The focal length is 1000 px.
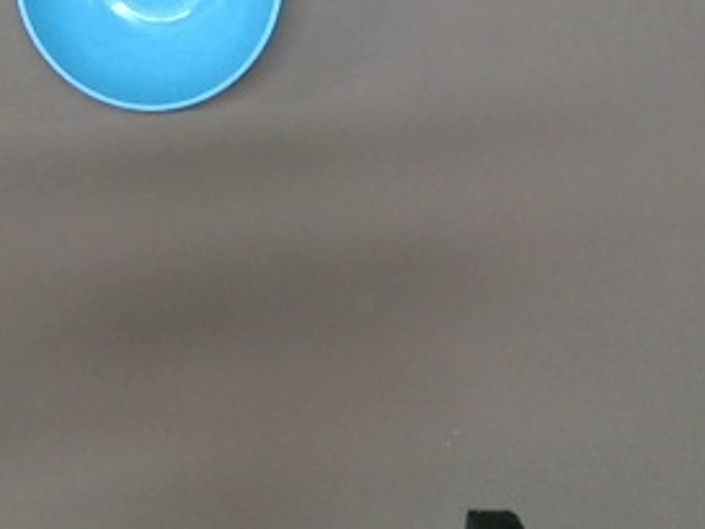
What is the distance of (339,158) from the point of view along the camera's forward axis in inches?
22.47

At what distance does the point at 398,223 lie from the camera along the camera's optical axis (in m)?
0.587

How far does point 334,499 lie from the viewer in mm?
645

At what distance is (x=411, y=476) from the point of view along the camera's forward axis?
2.112ft

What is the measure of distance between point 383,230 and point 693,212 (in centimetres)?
17.9

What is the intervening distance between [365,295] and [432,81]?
13.2cm

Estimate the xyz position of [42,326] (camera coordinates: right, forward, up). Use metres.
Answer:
(-0.185, 0.589, -0.037)

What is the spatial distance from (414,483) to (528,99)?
0.248m

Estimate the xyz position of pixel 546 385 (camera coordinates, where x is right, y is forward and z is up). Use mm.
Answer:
(114, 630, -71)

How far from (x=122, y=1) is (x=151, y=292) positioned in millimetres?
173

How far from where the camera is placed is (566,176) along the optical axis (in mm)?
587

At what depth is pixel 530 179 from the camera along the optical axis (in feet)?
1.920

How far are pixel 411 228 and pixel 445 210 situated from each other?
0.022 m

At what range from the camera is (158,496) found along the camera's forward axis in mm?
634

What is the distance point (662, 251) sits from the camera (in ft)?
1.993

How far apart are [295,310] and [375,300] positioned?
0.156 feet

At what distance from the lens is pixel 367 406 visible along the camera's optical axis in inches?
24.62

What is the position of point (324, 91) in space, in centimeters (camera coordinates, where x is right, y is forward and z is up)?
(-1.6, 55.7, 9.7)

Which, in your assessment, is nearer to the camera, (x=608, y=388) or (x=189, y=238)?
(x=189, y=238)

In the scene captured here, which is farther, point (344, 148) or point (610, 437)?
point (610, 437)

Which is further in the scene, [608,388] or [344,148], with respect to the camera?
[608,388]
